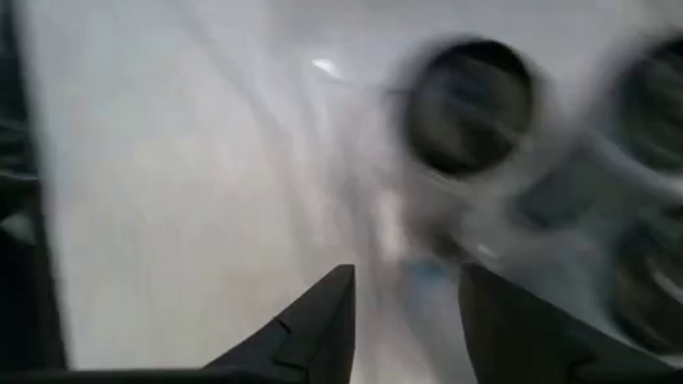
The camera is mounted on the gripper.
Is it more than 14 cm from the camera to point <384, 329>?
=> Yes.
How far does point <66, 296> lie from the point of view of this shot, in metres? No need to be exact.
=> 0.33
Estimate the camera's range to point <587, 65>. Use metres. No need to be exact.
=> 0.31
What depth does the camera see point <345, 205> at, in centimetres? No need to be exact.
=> 31
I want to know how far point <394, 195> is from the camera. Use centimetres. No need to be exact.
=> 31
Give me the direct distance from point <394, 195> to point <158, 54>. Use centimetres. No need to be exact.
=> 23
